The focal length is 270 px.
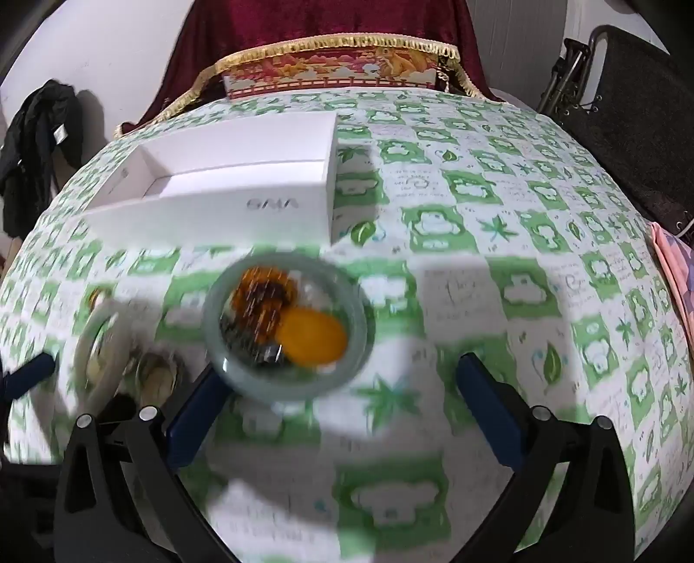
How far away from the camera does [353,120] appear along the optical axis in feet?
0.59

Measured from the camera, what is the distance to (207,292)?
4.43 inches

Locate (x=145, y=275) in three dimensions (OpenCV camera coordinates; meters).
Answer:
(-0.110, -0.004, 0.118)

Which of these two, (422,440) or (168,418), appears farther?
(422,440)

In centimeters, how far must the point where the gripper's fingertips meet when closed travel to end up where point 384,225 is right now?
6.8

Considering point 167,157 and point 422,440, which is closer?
point 422,440

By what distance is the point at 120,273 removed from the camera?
0.12 m

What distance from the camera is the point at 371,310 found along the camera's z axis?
0.11m

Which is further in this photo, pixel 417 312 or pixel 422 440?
pixel 417 312

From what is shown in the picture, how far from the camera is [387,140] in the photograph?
6.61 inches

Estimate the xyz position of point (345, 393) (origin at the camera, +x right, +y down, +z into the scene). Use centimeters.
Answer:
(0.0, 4.1, 9.4)

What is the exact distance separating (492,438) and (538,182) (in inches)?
7.43

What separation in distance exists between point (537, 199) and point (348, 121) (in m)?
0.15

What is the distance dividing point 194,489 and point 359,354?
92mm

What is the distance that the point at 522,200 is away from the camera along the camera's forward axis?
145 millimetres

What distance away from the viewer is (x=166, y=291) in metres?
0.11

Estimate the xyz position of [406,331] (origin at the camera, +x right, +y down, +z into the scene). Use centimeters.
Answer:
(2.5, 2.0, 10.6)

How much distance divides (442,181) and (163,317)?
17.3cm

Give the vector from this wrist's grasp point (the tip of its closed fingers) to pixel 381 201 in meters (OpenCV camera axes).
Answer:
(0.019, -0.081, 0.010)

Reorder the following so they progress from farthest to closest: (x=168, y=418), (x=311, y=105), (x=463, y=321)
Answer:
(x=311, y=105) → (x=463, y=321) → (x=168, y=418)

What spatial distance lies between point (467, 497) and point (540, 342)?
0.08m

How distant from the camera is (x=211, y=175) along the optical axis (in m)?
0.15

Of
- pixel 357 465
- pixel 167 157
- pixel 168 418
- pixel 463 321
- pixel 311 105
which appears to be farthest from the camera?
pixel 311 105

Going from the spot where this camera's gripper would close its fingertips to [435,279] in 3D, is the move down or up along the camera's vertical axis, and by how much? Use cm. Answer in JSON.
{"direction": "up", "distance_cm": 3.9}

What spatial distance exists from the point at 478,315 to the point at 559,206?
0.424ft

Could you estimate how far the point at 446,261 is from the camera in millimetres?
121

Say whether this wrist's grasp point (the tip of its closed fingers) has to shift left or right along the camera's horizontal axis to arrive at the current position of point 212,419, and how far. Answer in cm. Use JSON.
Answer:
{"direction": "left", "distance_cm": 4.8}
